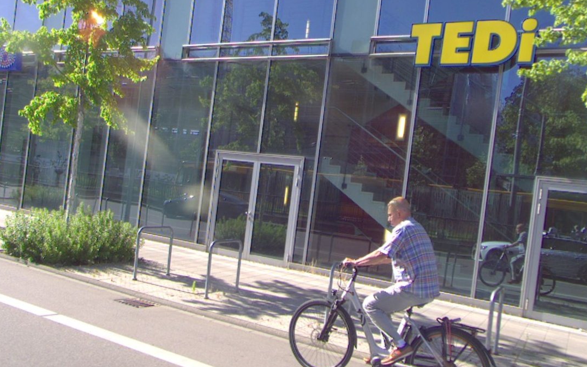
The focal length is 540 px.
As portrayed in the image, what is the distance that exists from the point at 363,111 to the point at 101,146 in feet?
26.0

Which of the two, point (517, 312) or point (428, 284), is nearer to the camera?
point (428, 284)

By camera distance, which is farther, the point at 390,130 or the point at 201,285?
the point at 390,130

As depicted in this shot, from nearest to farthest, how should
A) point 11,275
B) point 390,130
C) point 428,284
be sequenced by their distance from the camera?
1. point 428,284
2. point 11,275
3. point 390,130

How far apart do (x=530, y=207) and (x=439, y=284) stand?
233 inches

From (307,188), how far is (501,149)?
3.92 metres

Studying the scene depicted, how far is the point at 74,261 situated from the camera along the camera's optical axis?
948 cm

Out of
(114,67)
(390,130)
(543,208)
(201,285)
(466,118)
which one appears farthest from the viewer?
(390,130)

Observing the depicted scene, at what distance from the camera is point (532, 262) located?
31.8 ft

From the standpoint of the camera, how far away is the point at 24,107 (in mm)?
10737

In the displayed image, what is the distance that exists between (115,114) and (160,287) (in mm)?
4434

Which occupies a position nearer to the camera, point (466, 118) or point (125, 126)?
point (466, 118)

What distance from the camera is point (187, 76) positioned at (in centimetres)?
1359

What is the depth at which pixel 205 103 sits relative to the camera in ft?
49.0

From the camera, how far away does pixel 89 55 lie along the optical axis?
1053cm

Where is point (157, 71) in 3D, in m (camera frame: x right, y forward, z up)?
(-3.60, 14.14, 2.83)

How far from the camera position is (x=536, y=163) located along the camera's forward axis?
32.0ft

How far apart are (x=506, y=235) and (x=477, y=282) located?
3.20ft

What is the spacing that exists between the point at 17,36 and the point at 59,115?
1630mm

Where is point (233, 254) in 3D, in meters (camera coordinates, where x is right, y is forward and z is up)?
(-1.44, 12.59, -1.60)

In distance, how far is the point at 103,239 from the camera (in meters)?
9.59

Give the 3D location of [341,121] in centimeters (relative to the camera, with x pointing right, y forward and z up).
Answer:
(148, 1732, 188)

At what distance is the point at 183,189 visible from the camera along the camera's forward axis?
151 feet
